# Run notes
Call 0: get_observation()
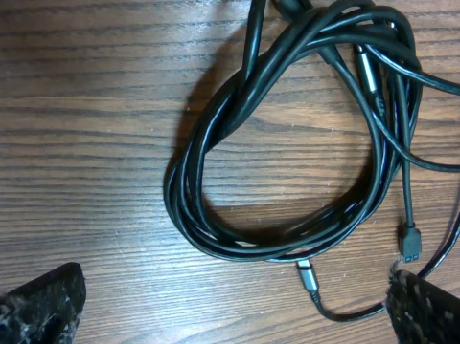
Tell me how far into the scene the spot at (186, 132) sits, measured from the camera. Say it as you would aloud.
fifteen centimetres
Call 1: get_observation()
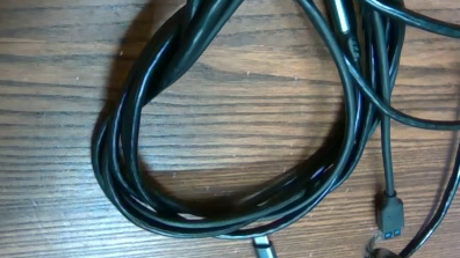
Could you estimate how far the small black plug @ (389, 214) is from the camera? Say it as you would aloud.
twenty-four centimetres
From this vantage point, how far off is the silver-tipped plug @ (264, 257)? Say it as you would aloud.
twenty-two centimetres
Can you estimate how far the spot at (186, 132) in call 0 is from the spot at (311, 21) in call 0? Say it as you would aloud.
seven centimetres
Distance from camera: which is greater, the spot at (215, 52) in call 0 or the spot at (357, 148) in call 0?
the spot at (357, 148) in call 0
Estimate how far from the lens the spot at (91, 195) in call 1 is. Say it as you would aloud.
seventeen centimetres
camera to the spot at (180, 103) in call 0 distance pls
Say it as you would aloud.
fifteen centimetres
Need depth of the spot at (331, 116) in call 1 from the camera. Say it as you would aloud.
twenty centimetres
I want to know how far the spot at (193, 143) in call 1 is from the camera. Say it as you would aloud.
seventeen centimetres
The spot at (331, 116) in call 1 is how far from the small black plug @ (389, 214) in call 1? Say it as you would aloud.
eight centimetres
